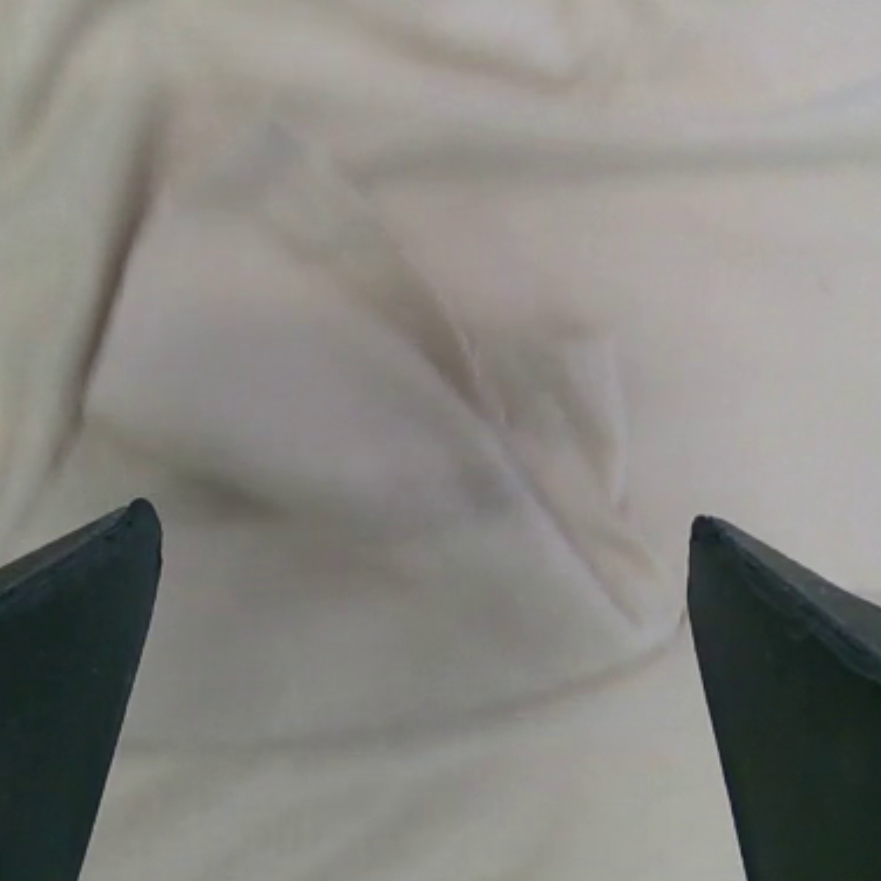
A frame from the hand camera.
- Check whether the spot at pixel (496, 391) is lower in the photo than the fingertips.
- No.
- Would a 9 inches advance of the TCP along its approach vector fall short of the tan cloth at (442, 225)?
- No.
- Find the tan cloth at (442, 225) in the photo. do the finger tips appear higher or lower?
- Lower.
